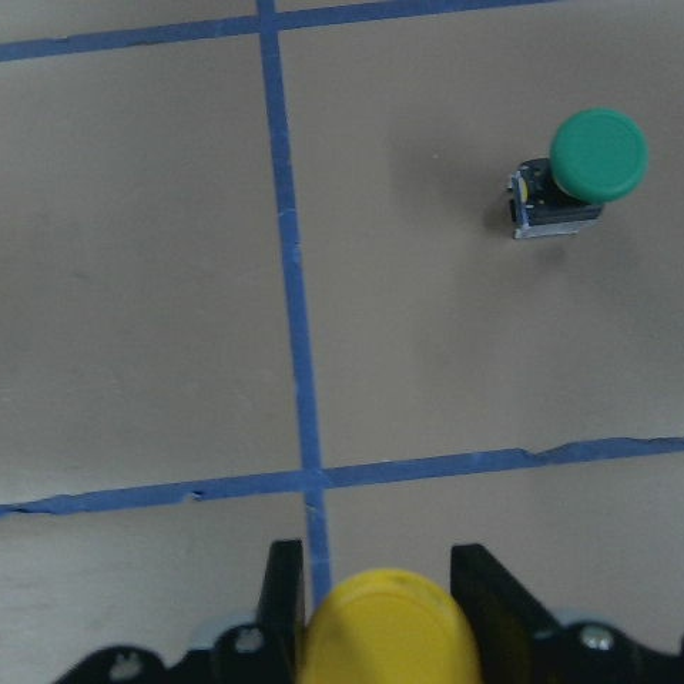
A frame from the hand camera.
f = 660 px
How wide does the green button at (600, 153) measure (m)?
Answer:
0.037m.
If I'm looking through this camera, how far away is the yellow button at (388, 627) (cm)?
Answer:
13.6cm.
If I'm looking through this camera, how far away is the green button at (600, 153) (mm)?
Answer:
257mm.
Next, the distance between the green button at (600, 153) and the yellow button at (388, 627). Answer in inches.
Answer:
7.9in.
